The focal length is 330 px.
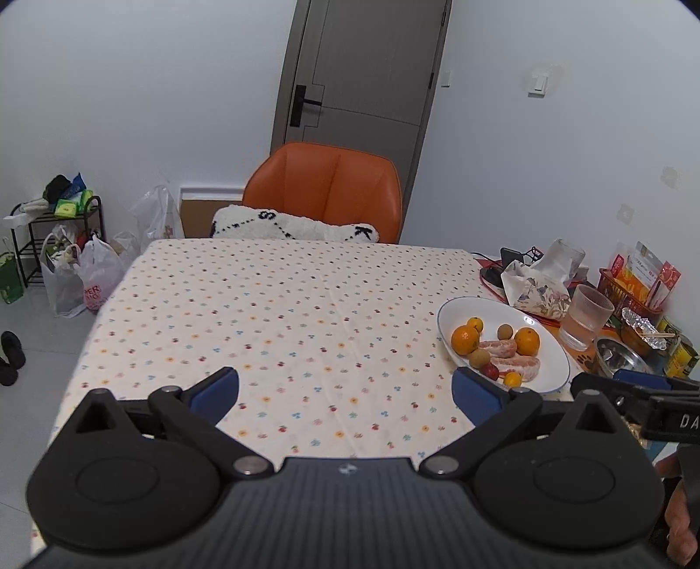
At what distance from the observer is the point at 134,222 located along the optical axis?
1.58m

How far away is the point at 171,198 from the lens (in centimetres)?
145.2

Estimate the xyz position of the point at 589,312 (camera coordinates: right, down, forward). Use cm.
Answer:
(41.5, 3.5, 44.4)

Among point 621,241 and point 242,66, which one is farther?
point 242,66

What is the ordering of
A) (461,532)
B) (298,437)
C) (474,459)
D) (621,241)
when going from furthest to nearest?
1. (621,241)
2. (298,437)
3. (474,459)
4. (461,532)

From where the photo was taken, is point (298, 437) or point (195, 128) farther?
point (195, 128)

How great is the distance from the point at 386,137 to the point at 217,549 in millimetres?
1982

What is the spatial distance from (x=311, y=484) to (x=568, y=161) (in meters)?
1.25

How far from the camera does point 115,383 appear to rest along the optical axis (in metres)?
0.27

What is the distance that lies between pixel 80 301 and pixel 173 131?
102.1 cm

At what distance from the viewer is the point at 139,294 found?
0.40m

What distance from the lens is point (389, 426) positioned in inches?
11.88

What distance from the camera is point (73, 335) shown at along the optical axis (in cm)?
116.7

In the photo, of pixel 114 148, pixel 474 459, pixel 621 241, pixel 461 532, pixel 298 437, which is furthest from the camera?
pixel 114 148

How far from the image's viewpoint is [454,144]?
153.2cm

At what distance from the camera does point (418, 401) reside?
0.34 metres

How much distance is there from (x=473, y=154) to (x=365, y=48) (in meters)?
0.85

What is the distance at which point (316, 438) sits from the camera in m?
0.28

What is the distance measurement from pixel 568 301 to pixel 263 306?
0.56 m

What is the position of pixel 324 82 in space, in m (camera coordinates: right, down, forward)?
(-0.123, -1.132, 1.491)

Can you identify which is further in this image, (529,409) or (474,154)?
(474,154)

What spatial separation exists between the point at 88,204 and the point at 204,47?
1025mm

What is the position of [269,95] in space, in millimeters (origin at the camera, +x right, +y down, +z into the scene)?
(-413, -1042, 1463)
